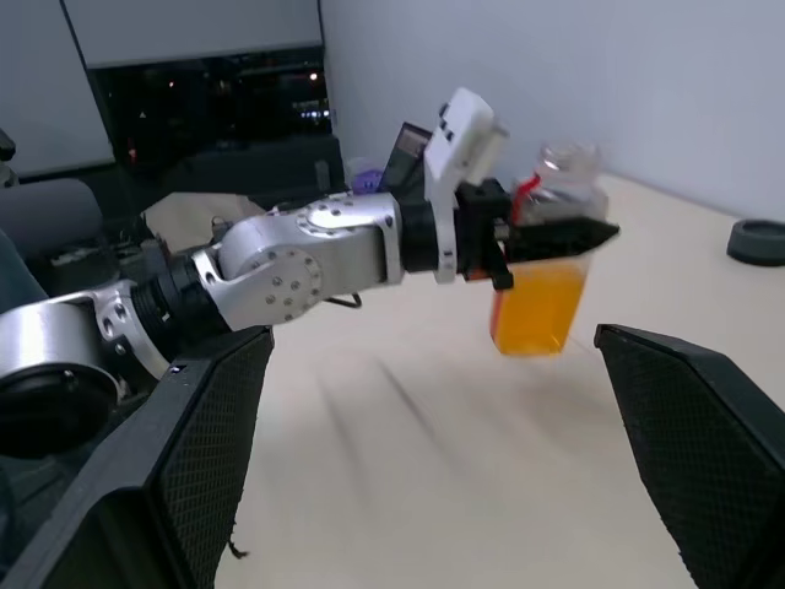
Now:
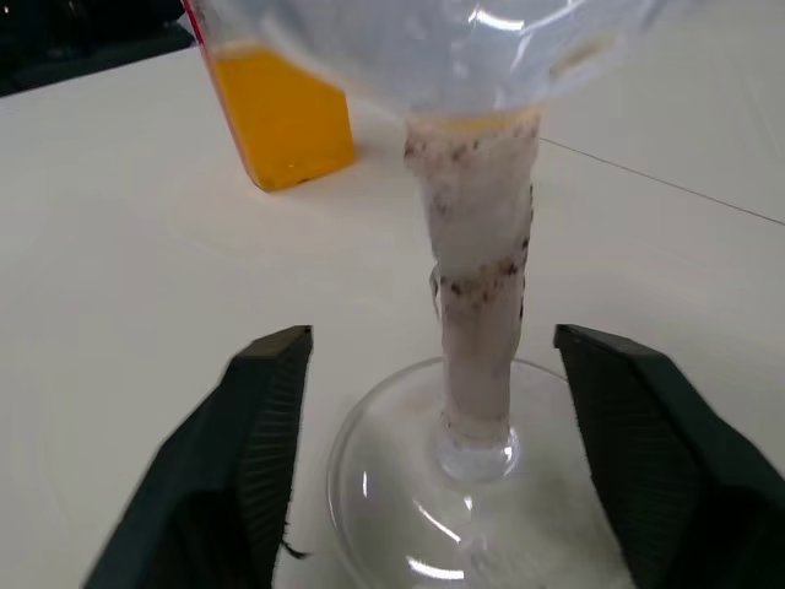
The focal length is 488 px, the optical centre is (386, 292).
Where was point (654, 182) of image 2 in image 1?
hidden
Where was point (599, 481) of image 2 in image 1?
on the gripper
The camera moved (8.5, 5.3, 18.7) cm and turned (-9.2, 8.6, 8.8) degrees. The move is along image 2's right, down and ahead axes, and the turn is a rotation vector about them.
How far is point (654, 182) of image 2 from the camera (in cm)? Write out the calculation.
Match in image 1: hidden, so can't triangulate
Depth ≈ 20.9 cm
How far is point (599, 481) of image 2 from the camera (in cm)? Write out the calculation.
Match in image 1: it moves with the camera, so can't triangulate
Depth ≈ 8.6 cm
